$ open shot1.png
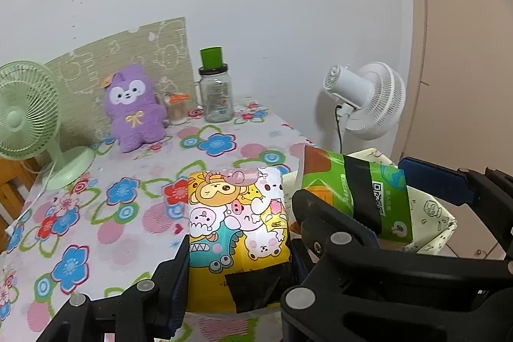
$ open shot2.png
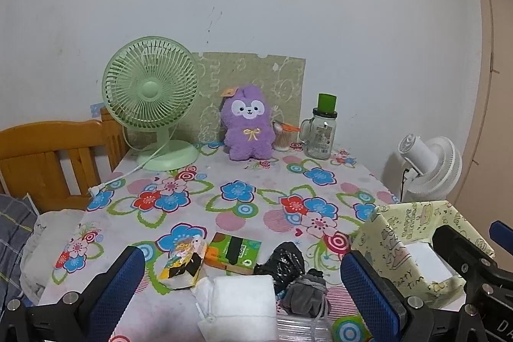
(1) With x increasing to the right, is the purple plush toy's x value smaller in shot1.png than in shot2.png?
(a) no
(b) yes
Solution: (b) yes
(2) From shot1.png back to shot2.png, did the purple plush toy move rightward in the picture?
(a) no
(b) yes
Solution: (b) yes
